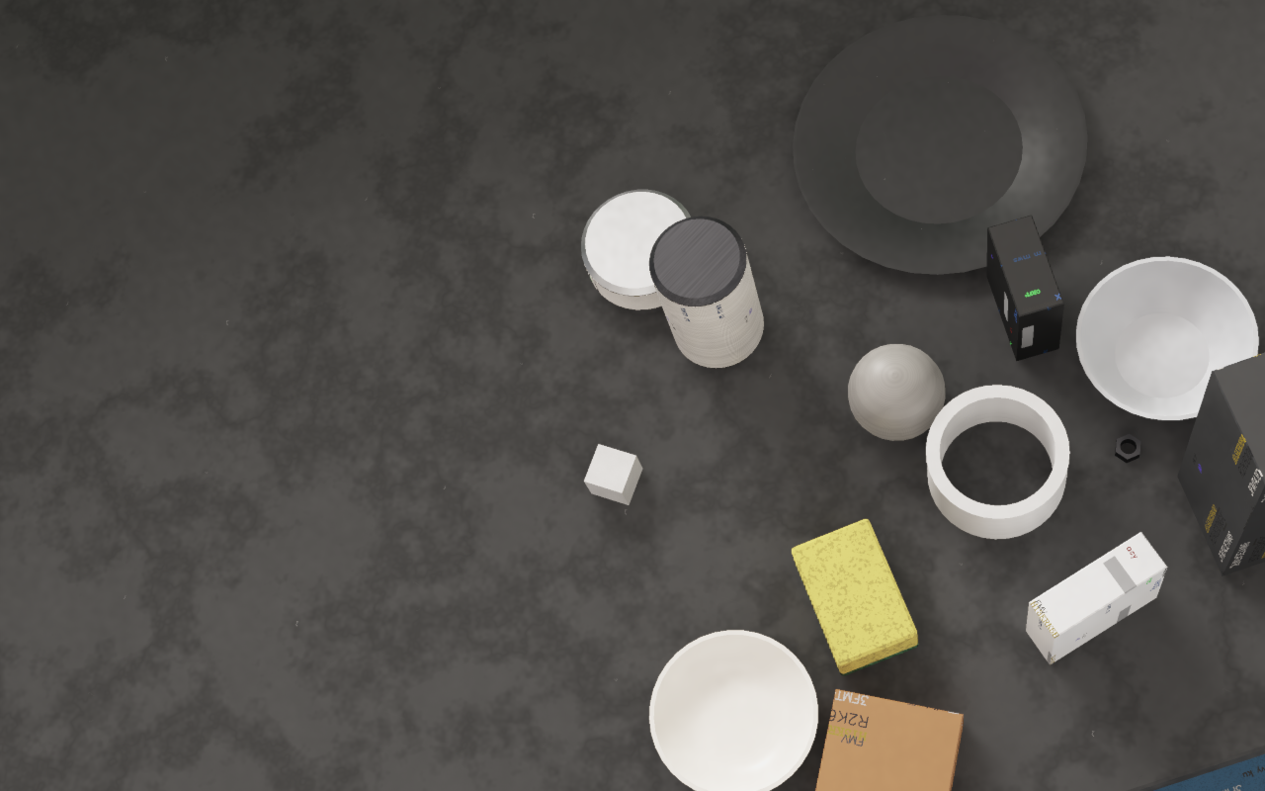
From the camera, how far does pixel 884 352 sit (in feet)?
4.21

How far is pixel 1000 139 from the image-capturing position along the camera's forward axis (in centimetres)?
138.5

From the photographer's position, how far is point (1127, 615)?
125.0 centimetres

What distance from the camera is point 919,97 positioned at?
4.619 ft

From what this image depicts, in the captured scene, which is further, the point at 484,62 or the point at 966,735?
the point at 484,62

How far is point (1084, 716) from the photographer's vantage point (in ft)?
4.05

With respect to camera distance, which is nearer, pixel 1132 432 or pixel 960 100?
pixel 1132 432

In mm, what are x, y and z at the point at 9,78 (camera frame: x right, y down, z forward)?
(-513, -261, 1557)

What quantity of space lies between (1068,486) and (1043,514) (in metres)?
0.04

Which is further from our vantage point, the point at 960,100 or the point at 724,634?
the point at 960,100

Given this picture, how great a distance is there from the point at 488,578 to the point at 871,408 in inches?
11.62

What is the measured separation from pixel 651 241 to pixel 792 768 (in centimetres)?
39.1

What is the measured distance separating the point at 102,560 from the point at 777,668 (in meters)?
0.51

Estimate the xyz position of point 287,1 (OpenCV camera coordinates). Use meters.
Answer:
(-0.281, -0.320, 1.538)

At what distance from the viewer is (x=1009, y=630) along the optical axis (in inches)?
49.70

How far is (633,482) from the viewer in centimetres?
133.3

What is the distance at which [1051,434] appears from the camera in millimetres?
1261
